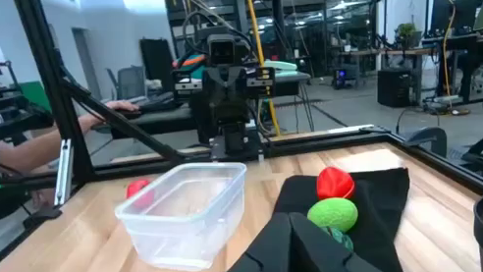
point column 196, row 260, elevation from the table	2.1cm.
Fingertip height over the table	18.9cm.
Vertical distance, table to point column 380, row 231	1.9cm.
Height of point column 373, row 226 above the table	1.9cm.
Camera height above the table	24.7cm.
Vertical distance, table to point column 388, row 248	1.7cm.
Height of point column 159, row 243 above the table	4.5cm.
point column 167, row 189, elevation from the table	7.4cm.
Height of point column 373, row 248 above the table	1.5cm.
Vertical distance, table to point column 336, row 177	4.7cm.
